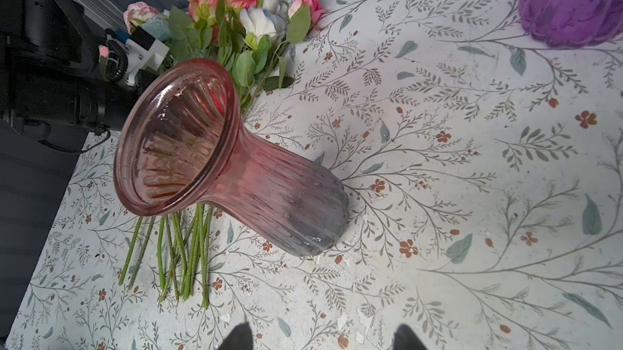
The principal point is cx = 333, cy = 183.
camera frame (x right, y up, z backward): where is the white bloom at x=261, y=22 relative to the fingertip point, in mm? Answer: (-91, 277, -327)
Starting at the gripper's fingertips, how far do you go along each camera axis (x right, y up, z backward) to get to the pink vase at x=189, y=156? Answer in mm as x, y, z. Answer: (-100, 69, -119)
